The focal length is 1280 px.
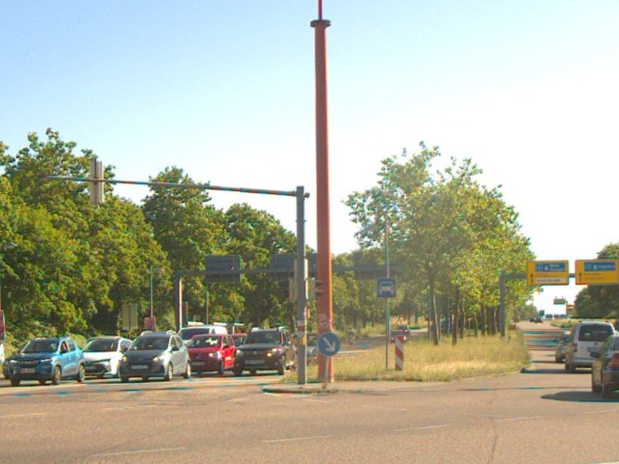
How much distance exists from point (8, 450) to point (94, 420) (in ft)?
18.1

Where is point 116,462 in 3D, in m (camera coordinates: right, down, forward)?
(-2.19, 2.49, 14.30)

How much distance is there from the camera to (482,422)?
21.0 m

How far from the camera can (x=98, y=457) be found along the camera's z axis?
14.8 meters

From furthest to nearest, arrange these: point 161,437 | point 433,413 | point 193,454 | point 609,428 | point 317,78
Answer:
point 317,78 > point 433,413 > point 609,428 > point 161,437 > point 193,454

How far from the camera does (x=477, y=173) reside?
71707mm

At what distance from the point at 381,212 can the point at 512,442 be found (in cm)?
5707

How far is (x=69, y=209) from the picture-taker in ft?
259

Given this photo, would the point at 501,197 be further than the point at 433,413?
Yes

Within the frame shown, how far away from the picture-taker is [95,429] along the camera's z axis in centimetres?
1922

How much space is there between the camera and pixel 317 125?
38.0m

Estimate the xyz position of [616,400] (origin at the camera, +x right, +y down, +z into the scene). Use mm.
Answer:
(6512, 3445, 27797)

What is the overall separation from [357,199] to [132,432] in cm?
5510

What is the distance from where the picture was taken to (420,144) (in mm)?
73555

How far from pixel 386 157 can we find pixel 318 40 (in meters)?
34.3

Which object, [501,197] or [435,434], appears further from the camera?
[501,197]

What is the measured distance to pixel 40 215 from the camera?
68838 millimetres

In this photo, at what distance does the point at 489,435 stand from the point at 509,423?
2341 millimetres

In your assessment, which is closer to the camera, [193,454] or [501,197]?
[193,454]

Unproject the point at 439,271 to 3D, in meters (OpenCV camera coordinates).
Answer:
(7.51, 2.22, 75.51)

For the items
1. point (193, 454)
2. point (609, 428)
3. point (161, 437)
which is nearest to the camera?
point (193, 454)

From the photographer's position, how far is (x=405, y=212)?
73.1m

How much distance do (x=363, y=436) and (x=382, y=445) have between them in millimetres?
1293
